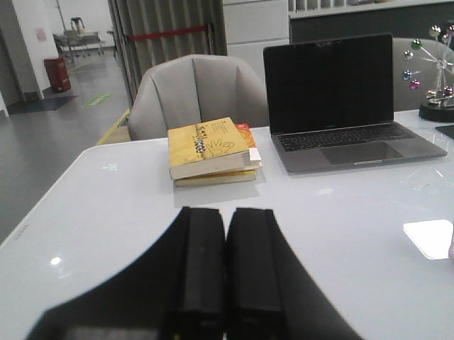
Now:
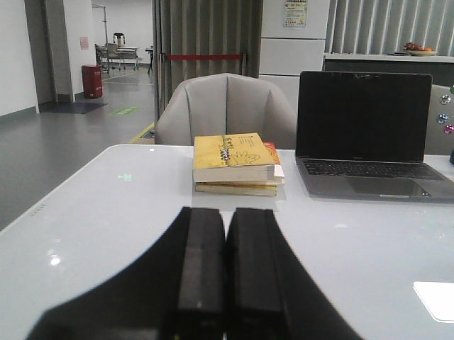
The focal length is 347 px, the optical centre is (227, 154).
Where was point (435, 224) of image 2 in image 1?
[408, 185]
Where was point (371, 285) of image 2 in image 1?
[352, 258]
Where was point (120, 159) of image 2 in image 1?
[97, 164]
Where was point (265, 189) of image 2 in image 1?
[244, 174]
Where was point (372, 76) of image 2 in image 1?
[333, 43]
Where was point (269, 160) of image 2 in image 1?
[244, 146]
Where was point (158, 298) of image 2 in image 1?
on the gripper
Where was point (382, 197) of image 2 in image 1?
[357, 165]
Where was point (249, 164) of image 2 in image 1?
[224, 154]
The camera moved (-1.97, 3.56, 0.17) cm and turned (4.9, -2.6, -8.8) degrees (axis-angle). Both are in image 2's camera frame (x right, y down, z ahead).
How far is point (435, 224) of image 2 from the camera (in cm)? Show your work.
Same point in image 1: (408, 185)
Lens distortion: small
Without the rotation = (408, 185) rotated by (-4.9, 2.6, 8.8) degrees = (422, 246)
Disparity in y = 246 - 224 = 22 px
Pixels from centre = 246 - 154 = 92 px
Depth = (focal length * move down - pixels from centre * move ahead) / disparity = (347 * 3.56 - 92 * 0.17) / 22 = (1235.32 - 15.64) / 22 = 1219.68 / 22 = 55.4 cm
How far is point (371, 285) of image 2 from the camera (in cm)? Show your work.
Same point in image 1: (352, 258)
Lens distortion: small
Without the rotation = (352, 258) rotated by (-4.9, 2.6, 8.8) degrees = (354, 314)
Disparity in y = 314 - 285 = 29 px
Pixels from centre = 314 - 154 = 160 px
Depth = (focal length * move down - pixels from centre * move ahead) / disparity = (347 * 3.56 - 160 * 0.17) / 29 = (1235.32 - 27.2) / 29 = 1208.12 / 29 = 41.7 cm
